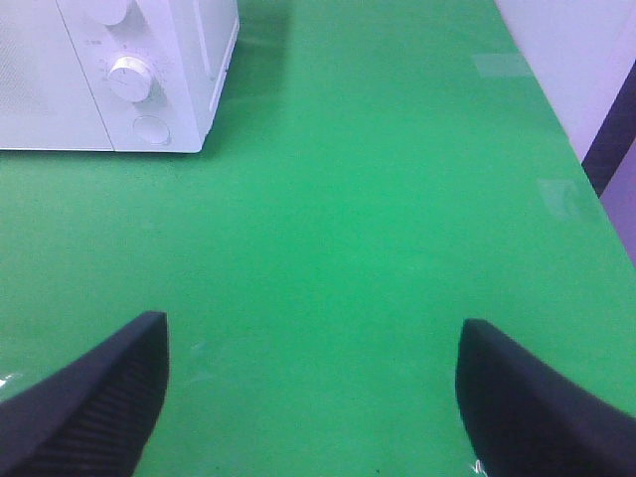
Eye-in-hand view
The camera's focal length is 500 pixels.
Query: Which way, right or left, should the robot turn its wrist to bring the microwave at <102, 75> to the middle of the picture?
Result: left
Query: If the image centre were the origin and the x-axis pointed right, would the round button at <149, 128>'s x value be negative or positive?
Result: negative
